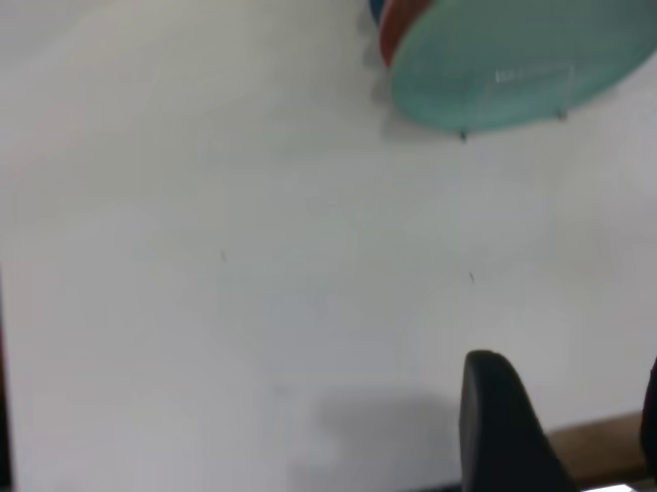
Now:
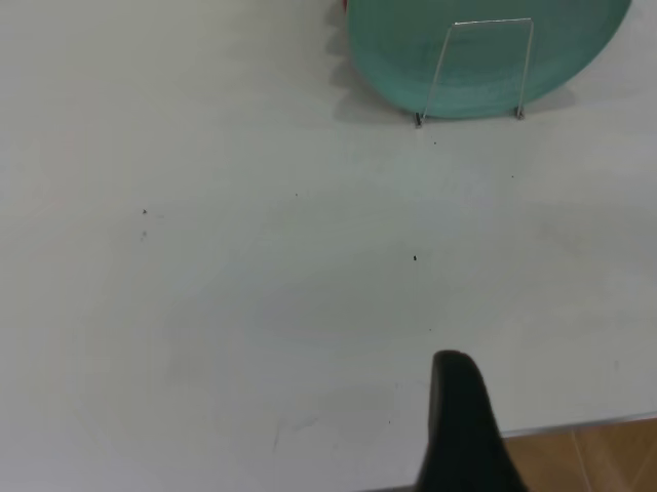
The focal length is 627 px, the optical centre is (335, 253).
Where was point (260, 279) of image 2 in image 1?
[337, 315]
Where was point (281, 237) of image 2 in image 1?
[349, 272]
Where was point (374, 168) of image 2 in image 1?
[423, 192]
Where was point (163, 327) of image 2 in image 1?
[264, 368]
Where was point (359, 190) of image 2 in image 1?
[413, 216]
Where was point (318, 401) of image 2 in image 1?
[404, 419]
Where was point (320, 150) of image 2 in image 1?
[371, 179]
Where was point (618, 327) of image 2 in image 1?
out of view
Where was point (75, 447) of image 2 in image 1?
[217, 475]
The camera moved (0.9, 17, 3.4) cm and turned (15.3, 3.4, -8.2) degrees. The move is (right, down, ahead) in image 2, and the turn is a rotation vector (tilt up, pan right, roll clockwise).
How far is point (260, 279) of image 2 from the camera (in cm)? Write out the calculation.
In image 1: (337, 315)
Lens distortion: small
Corrected for the turn = (337, 315) rotated by (-15.3, -3.4, 8.2) degrees = (277, 490)
Shift in y = 490 − 279 = 211 px
Pixels from centre = 490 − 253 = 237 px
Depth = (focal length × move down − pixels from centre × move ahead) / shift = (627 × 17 − 237 × 3.4) / 211 = (10659 − 805.8) / 211 = 9853.2 / 211 = 46.7 cm
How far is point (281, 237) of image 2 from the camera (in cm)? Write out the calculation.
In image 1: (349, 272)
Lens distortion: small
Corrected for the turn = (349, 272) rotated by (-15.3, -3.4, 8.2) degrees = (296, 444)
Shift in y = 444 − 237 = 207 px
Pixels from centre = 444 − 253 = 191 px
Depth = (focal length × move down − pixels from centre × move ahead) / shift = (627 × 17 − 191 × 3.4) / 207 = (10659 − 649.4) / 207 = 10009.6 / 207 = 48.4 cm
